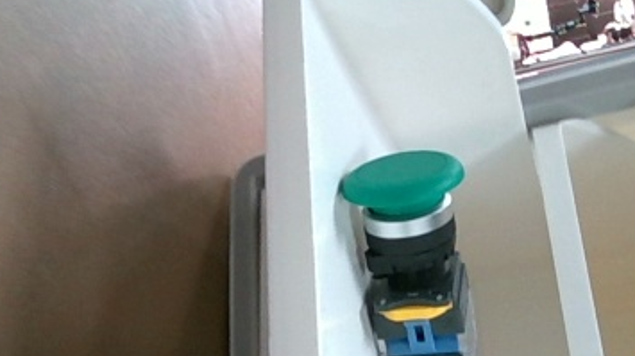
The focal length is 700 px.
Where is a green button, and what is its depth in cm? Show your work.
Pixel: (403, 186)
Edges: (342, 185), (457, 185)
Span in pixels = 457 - 342 = 115 px
Real span: about 3.7 cm
Distance = focal length * real span / span in pixels = 700 * 3.7 / 115 = 22.5 cm
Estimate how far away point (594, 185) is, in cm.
34.3
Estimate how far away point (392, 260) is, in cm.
22.8
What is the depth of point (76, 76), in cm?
24.2
